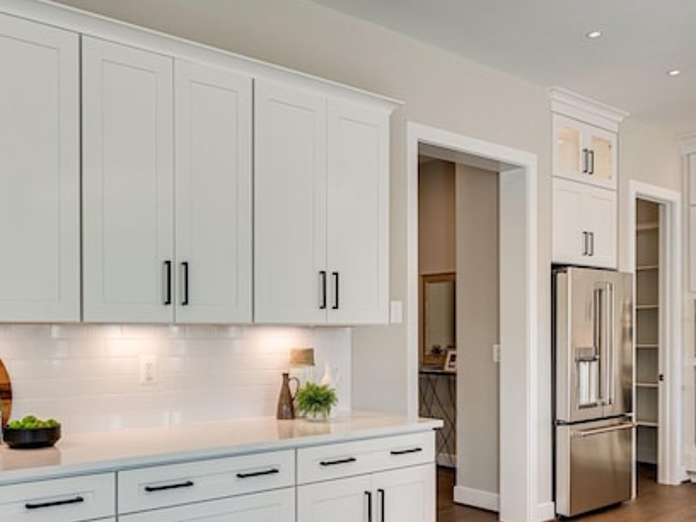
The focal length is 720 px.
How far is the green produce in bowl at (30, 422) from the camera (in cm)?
260.2
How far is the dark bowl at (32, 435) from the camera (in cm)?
254.1
